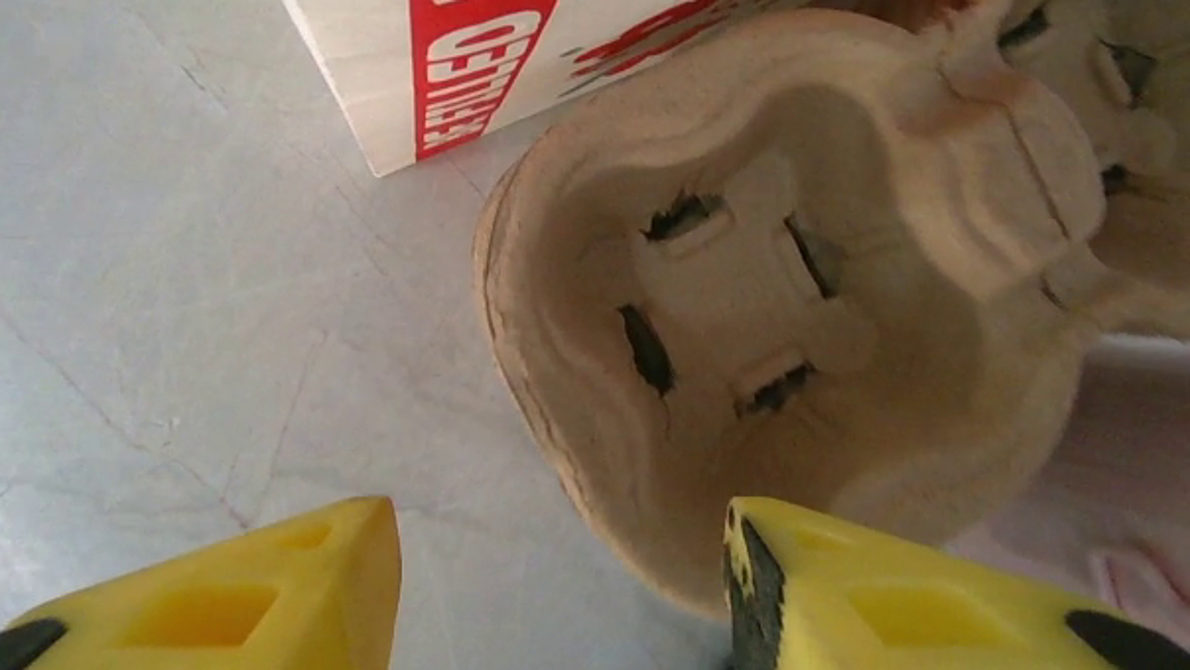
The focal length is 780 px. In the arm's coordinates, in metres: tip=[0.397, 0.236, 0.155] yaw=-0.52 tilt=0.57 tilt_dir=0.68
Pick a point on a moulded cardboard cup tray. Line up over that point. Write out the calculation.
Moulded cardboard cup tray: pixel (777, 304)
Where the gripper would land: (454, 398)
Error right in the picture ≈ 0.072 m
Error up in the picture ≈ 0.027 m
Picture right, in the arm's axes = (cos(yaw), sin(yaw)) = (cos(-0.52), sin(-0.52)) = (0.868, -0.497)
Picture up, in the arm's axes = (-sin(yaw), cos(yaw)) = (0.497, 0.868)
Move = error right × picture right + error up × picture up = 0.072 × (0.868, -0.497) + 0.027 × (0.497, 0.868) = (0.076, -0.012) m
Target = tip + move = (0.397, 0.236) + (0.076, -0.012) = (0.473, 0.224) m
Distance to move = √(0.076² + (-0.012)²) = 0.077 m
Lined up to begin with (within 0.02 m)? 0.077 ≥ 0.02, so no
